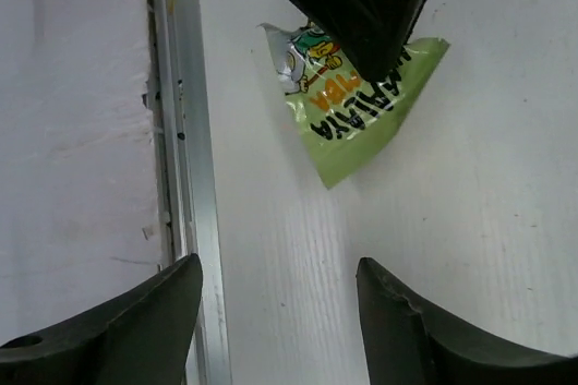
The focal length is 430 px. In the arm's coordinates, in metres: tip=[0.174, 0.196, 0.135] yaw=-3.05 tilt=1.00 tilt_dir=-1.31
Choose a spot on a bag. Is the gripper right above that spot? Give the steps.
Bag: pixel (348, 116)
Where the gripper would land: (335, 264)
Gap right in the image: about 0.015 m
Gap up in the image: about 0.077 m
Image right, in the arm's axes = (cos(yaw), sin(yaw)) = (cos(-3.05), sin(-3.05)) = (-0.996, -0.091)
Image up, in the arm's axes = (-sin(yaw), cos(yaw)) = (0.091, -0.996)
Move = gap right * image right + gap up * image up = 0.015 * (-0.996, -0.091) + 0.077 * (0.091, -0.996) = (-0.008, -0.078) m
New position = tip + move = (0.174, 0.196) + (-0.008, -0.078) = (0.166, 0.118) m
Length of the move = sqrt((-0.008)^2 + (-0.078)^2) = 0.078 m
Lined up (within 0.02 m)? 0.078 >= 0.02, so no
